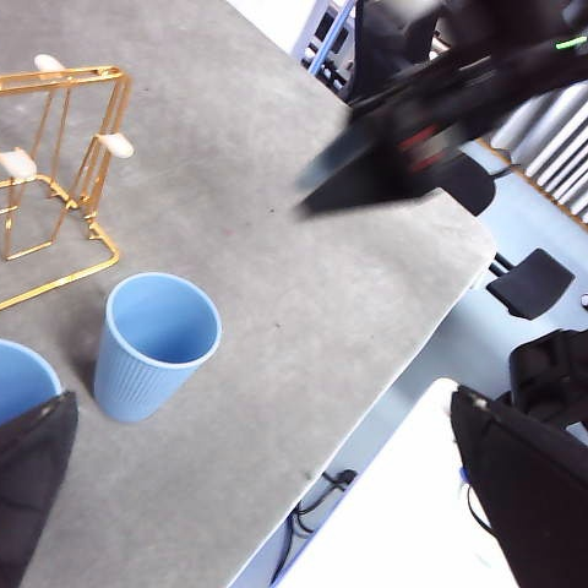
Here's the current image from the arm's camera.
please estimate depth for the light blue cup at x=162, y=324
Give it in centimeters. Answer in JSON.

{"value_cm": 44.3}

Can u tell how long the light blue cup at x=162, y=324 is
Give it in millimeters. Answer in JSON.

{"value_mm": 112}

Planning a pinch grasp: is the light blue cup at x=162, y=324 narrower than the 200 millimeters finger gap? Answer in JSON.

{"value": true}

